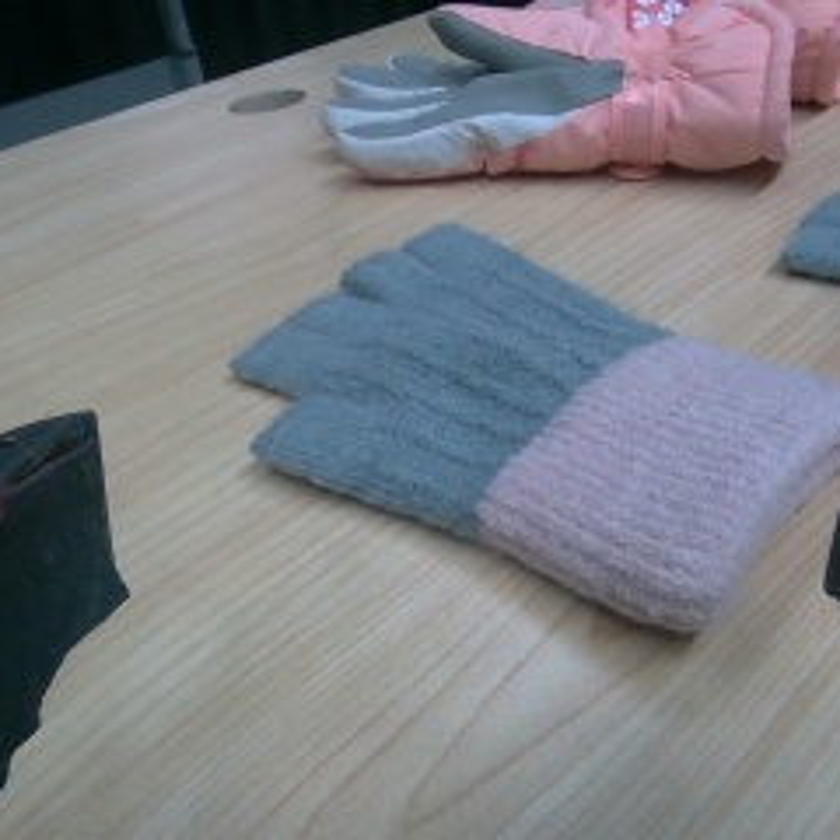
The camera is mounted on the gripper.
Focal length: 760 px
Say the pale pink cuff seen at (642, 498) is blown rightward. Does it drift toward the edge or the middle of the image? The edge.
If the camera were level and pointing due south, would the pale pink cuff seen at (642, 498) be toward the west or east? West.
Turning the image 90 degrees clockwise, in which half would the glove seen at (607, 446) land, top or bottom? Bottom.
